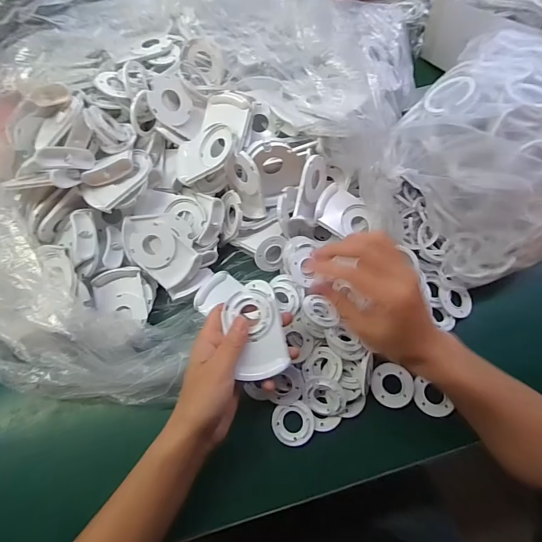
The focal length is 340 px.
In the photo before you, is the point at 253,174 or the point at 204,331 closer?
the point at 204,331

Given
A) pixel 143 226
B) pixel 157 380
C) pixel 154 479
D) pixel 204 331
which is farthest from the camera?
pixel 143 226

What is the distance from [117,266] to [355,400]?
30.6 cm

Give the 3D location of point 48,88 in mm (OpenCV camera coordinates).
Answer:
(-246, -201, 379)

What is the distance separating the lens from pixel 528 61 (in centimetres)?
37.2

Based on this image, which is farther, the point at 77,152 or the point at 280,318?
the point at 77,152

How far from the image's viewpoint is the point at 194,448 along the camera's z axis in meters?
0.29

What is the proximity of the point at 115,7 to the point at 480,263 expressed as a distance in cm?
53.4

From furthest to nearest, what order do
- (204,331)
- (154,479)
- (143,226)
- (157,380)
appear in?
1. (143,226)
2. (157,380)
3. (204,331)
4. (154,479)

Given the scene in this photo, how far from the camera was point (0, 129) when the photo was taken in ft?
1.32

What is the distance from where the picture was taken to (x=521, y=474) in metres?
0.31

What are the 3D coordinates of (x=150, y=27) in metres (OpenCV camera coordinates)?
(-0.155, -0.313, 0.441)

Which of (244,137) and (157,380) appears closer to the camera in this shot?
(157,380)

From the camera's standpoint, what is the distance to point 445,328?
38.3cm

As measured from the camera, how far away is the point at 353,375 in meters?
0.36

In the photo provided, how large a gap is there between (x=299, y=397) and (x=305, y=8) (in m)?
0.47

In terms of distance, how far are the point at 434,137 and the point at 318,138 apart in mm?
125

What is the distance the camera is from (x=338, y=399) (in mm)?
341

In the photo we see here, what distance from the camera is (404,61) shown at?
1.670ft

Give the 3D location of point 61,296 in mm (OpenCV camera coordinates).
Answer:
(-213, 25, 347)

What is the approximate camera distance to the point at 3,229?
349 millimetres

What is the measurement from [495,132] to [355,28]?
24.4 cm

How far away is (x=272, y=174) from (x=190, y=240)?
12.3cm
